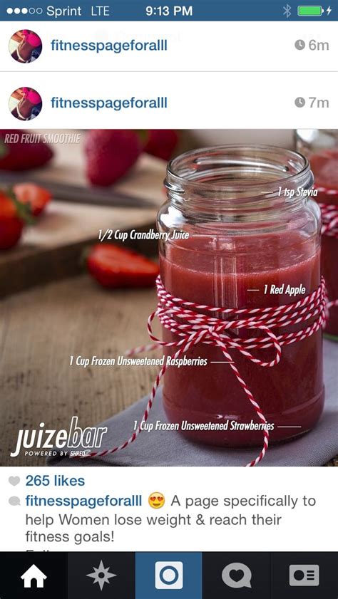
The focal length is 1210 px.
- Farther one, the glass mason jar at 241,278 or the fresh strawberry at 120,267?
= fresh strawberry
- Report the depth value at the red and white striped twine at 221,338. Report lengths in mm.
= 534
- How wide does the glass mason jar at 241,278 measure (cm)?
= 6.8
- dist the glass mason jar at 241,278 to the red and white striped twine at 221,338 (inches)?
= 1.1
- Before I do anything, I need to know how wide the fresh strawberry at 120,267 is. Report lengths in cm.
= 2.4
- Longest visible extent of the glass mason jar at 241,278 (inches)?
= 5.3
